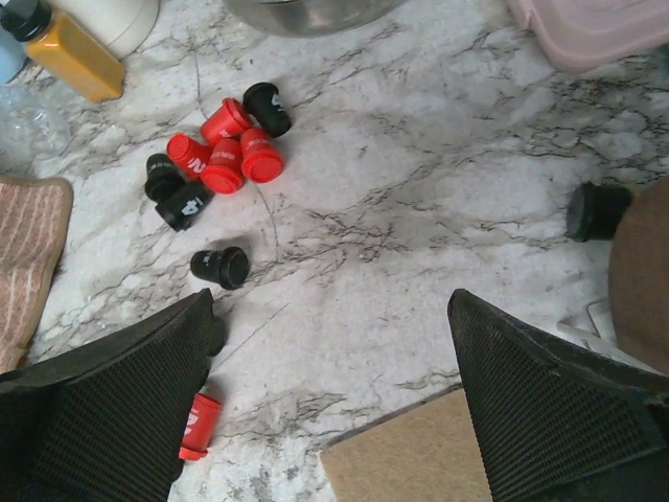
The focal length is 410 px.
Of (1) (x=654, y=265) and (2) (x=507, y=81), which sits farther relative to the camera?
(2) (x=507, y=81)

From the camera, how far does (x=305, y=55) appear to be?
39.9 centimetres

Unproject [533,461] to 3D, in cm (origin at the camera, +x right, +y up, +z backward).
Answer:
(4.2, -4.4, -8.6)

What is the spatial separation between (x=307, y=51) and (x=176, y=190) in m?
0.185

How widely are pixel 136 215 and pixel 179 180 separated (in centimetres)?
6.7

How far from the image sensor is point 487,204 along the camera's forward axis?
319 mm

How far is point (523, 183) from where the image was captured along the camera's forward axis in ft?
1.037

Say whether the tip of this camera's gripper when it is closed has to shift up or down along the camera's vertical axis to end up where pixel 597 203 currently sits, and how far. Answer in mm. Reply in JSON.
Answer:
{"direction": "up", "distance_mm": 50}

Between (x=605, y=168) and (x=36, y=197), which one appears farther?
(x=36, y=197)

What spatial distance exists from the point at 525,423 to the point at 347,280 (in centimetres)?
24.4

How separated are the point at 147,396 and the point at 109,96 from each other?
1.483 ft

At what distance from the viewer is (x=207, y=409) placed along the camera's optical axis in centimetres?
31.0

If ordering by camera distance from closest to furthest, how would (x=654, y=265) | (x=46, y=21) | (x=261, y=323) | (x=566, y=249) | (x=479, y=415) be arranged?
(x=479, y=415) < (x=654, y=265) < (x=566, y=249) < (x=261, y=323) < (x=46, y=21)

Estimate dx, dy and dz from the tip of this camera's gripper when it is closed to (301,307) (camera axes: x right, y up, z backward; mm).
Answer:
(-23, -27, -186)

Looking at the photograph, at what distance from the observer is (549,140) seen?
320mm

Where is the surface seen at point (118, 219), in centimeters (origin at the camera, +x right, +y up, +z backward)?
(-21.7, 3.4, -40.6)

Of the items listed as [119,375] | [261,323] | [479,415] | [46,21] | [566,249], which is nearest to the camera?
[119,375]

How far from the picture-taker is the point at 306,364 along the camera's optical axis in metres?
0.322

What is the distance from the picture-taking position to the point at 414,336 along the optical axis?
1.009 ft

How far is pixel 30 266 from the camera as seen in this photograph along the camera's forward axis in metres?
0.394

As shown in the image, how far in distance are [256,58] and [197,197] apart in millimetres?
163

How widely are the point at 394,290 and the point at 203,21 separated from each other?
36.5 centimetres

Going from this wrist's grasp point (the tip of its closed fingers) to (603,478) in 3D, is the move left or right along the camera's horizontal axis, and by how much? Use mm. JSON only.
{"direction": "right", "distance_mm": 50}

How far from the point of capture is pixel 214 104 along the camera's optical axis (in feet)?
1.354

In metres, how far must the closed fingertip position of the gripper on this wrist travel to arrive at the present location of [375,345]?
0.176

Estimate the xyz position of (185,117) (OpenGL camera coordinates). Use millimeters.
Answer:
(-155, 139, -417)

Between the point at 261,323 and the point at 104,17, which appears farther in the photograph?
the point at 104,17
